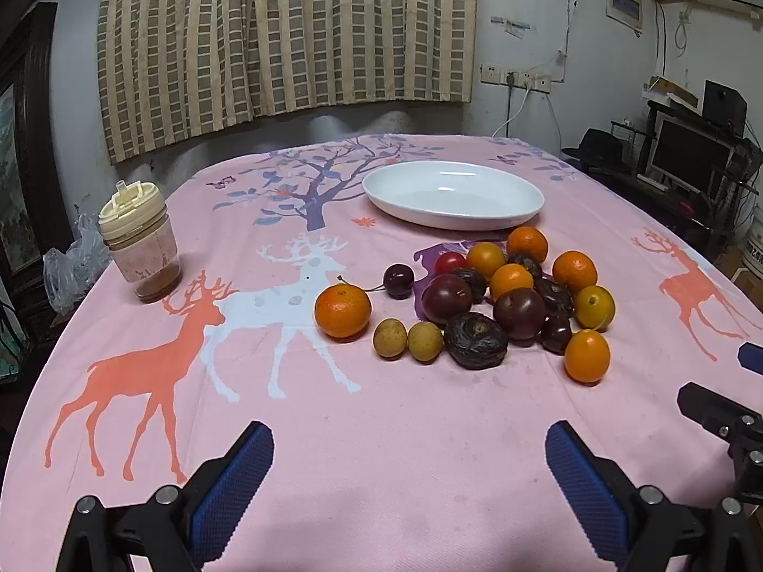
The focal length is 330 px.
After flipping this image so top swaps with bottom, is the jar on the right or left?
Left
In the horizontal range covered by the large orange @ (342, 309) and the jar, is the large orange @ (342, 309) at the left or right end?
Right
